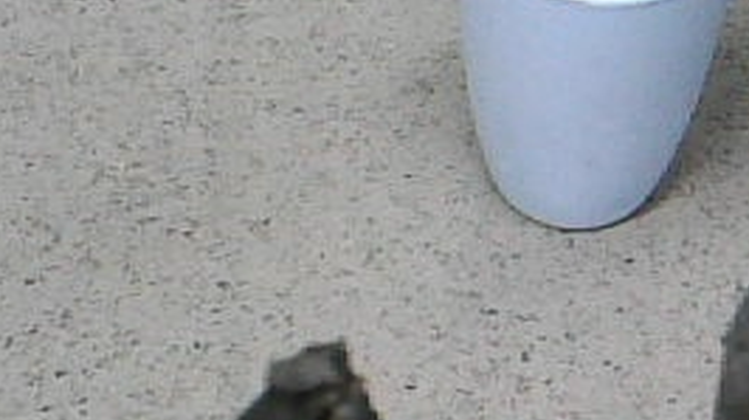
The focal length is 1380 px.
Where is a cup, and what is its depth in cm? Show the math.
Position in the image: (589, 60)
Edge pixels: (463, 22), (722, 22)
Span in the image = 722 - 463 = 259 px
Actual span ~ 6.9 cm
Distance from the camera = focal length * actual span / span in the image = 1380 * 6.9 / 259 = 36.8 cm
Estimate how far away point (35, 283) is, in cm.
39.6
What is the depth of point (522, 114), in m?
0.380
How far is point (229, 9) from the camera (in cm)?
48.2
